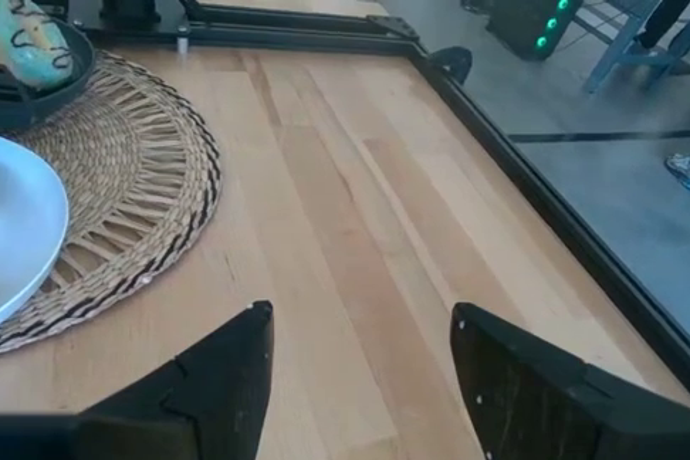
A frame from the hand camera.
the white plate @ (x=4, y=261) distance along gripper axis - 17 centimeters
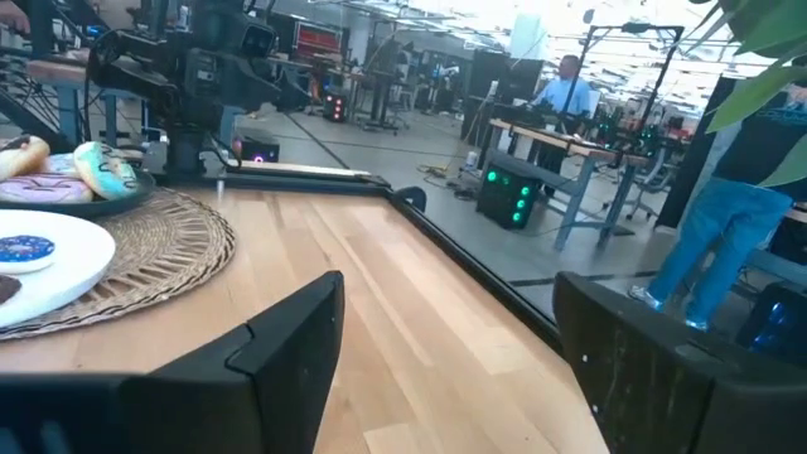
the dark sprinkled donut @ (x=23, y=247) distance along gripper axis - 24 centimeters
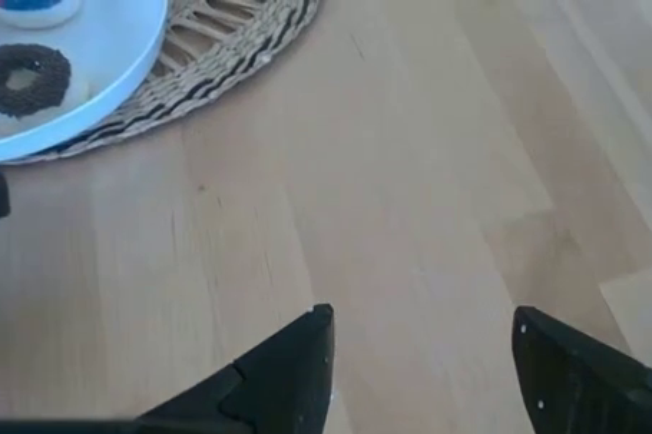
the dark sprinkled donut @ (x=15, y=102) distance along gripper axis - 13 centimeters
